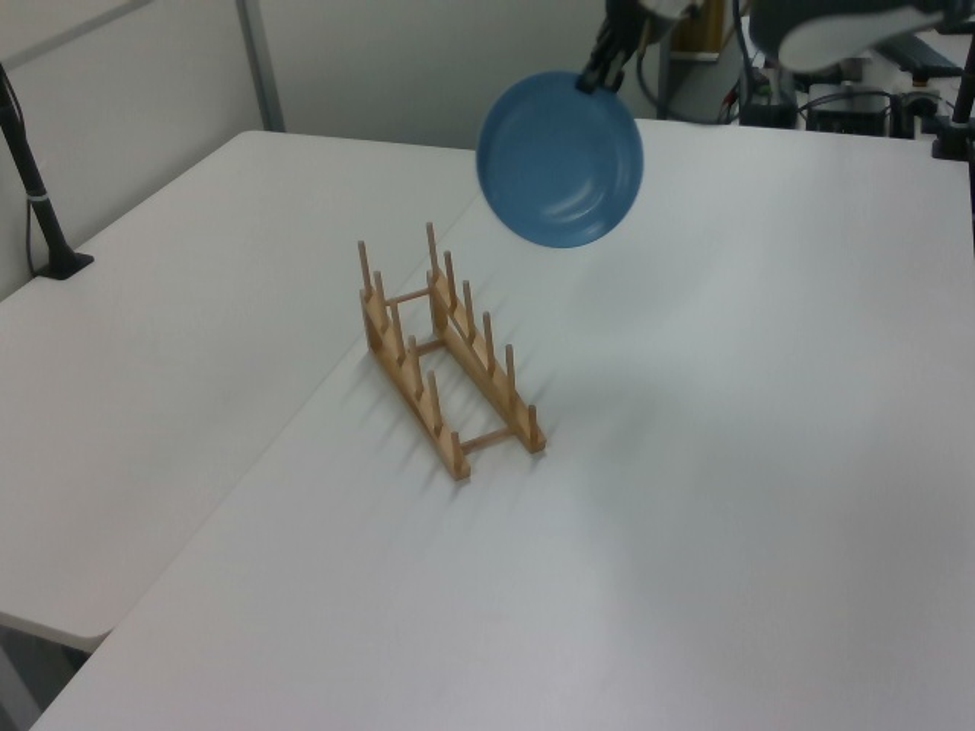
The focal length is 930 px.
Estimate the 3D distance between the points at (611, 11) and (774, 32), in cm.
19.4
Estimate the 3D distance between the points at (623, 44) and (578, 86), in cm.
12.2
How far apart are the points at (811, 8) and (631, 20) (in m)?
0.198
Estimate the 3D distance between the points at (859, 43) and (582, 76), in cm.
33.0
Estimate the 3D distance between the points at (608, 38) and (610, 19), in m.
0.034
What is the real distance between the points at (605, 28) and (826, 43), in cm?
27.6
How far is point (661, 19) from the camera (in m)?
0.903
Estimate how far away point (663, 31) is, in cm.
92.0
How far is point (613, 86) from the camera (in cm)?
96.6
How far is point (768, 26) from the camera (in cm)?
79.5
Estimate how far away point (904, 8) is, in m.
0.767
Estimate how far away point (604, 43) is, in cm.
97.3
